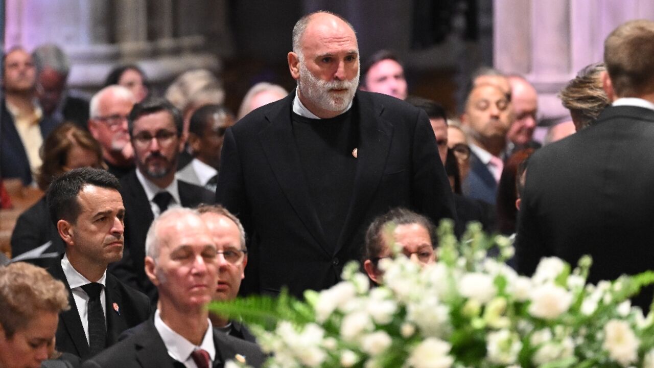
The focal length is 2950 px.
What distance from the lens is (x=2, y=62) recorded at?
16547 millimetres

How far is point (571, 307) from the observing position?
6613 millimetres

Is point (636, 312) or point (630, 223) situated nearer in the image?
point (636, 312)

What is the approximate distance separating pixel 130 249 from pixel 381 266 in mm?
6689

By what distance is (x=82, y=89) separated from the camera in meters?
24.7

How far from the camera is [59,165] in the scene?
14.6m

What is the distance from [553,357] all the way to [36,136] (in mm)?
13656

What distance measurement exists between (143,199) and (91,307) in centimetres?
333

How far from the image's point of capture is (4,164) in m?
19.0

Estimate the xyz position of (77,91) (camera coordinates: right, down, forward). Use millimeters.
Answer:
(-1945, -724, 23000)

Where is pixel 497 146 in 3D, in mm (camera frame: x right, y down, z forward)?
(1020, -221, 17578)

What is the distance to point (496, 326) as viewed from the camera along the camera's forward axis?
252 inches

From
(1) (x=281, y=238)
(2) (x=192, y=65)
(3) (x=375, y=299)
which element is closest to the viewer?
(3) (x=375, y=299)

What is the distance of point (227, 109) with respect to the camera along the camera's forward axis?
58.1ft

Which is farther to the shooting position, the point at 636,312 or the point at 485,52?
the point at 485,52

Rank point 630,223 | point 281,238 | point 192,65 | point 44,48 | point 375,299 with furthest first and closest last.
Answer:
point 192,65
point 44,48
point 281,238
point 630,223
point 375,299

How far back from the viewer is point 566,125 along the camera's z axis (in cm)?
1442

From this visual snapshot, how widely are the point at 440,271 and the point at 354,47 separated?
15.4 ft

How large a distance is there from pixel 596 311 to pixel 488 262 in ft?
0.91

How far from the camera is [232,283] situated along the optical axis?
10.1 meters

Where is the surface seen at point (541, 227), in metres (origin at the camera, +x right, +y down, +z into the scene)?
(0.65, 0.13, 8.91)

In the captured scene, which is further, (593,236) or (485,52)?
(485,52)

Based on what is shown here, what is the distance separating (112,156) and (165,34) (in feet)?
43.9
